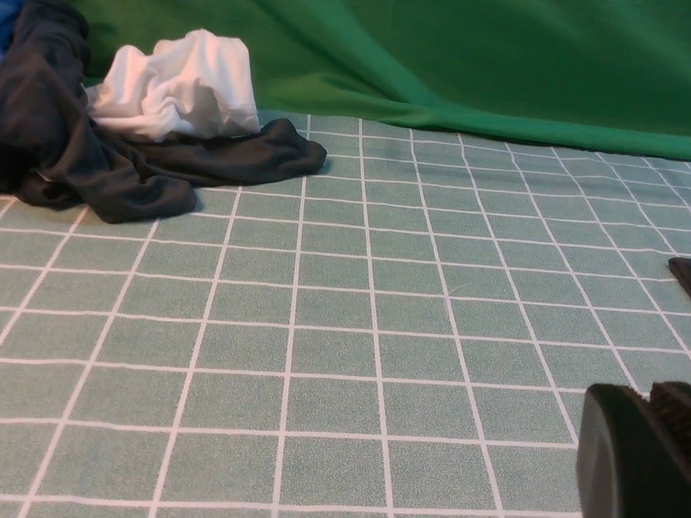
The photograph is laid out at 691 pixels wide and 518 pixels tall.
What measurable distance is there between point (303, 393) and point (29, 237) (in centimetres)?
21.0

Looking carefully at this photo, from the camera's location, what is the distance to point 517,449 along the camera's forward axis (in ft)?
1.003

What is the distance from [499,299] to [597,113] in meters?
0.311

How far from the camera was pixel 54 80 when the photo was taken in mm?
414

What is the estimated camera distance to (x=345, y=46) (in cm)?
59.6

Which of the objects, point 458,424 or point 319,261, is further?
point 319,261

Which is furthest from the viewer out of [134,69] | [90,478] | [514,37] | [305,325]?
[514,37]

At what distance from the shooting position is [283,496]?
0.273m

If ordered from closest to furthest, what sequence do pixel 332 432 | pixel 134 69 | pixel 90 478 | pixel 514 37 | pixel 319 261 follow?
1. pixel 90 478
2. pixel 332 432
3. pixel 319 261
4. pixel 134 69
5. pixel 514 37

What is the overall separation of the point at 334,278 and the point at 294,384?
0.319 feet

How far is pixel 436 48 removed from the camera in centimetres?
59.8

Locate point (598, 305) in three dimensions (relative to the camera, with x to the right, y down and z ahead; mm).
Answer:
(165, 30, 415)

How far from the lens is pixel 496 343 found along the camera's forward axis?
0.372 metres

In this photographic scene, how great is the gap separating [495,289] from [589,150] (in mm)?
298

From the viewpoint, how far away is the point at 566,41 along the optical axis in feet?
1.927

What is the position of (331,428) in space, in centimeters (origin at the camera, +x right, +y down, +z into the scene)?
(-0.7, 8.0, 30.8)

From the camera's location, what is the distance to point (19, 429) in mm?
292

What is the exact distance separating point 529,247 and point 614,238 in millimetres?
80

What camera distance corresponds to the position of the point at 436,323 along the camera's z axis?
38.2 cm

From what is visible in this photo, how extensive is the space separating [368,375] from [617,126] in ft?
1.422

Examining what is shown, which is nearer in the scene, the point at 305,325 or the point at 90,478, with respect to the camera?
the point at 90,478

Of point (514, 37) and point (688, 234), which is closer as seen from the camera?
point (688, 234)

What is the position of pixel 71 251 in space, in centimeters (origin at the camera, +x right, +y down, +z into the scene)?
(-16.5, -0.4, 40.7)
